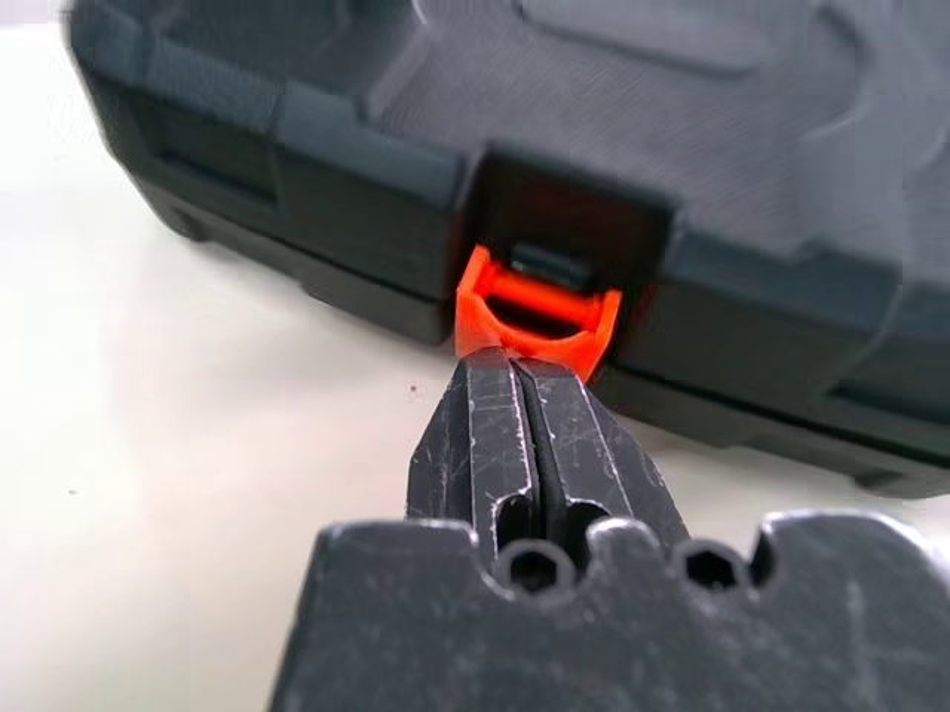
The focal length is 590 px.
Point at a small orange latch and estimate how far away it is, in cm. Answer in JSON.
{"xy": [490, 285], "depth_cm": 10.9}
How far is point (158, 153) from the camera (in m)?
0.127
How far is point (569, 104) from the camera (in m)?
0.105
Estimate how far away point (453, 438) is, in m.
0.070
